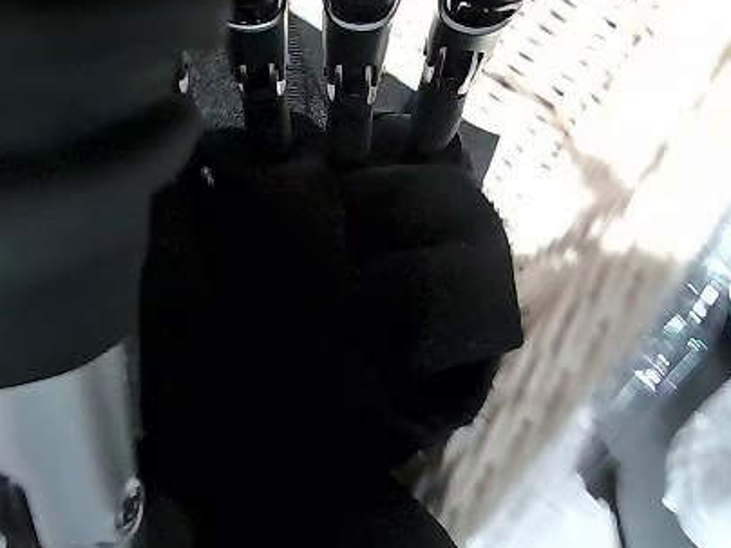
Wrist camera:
Pixel column 569, row 114 appears at a camera distance of 22 cm.
The vector from pixel column 541, row 18 to pixel column 536, row 147 has a length of 4 cm.
Of pixel column 138, row 536 and pixel column 541, row 18, the one farther from the camera is pixel column 541, row 18.
The camera sees pixel column 104, row 514 at a depth of 9 cm.
